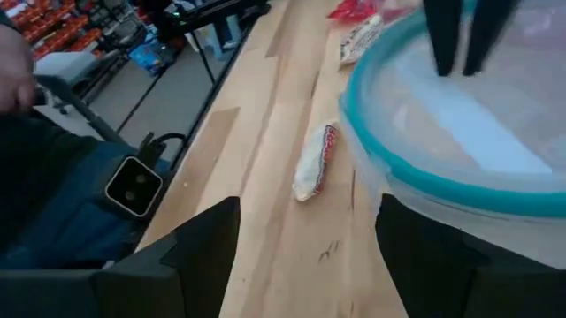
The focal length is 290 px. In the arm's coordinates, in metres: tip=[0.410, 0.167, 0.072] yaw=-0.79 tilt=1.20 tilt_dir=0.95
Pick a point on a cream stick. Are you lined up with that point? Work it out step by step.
Cream stick: pixel (316, 161)
Where the gripper would land if lowered vertically: (351, 277)
Offset right in the picture ≈ -0.010 m
Offset up in the picture ≈ 0.090 m
Picture right, in the arm's axes = (cos(yaw), sin(yaw)) = (cos(-0.79), sin(-0.79)) = (0.704, -0.710)
Picture up, in the arm's axes = (-sin(yaw), cos(yaw)) = (0.710, 0.704)
Move = offset right * picture right + offset up * picture up = -0.010 * (0.704, -0.710) + 0.090 * (0.710, 0.704) = (0.057, 0.070) m
Target = tip + move = (0.410, 0.167) + (0.057, 0.070) = (0.467, 0.237) m
Length of the move = sqrt(0.057^2 + 0.070^2) = 0.090 m
Lined up (within 0.02 m)? 0.090 >= 0.02, so no
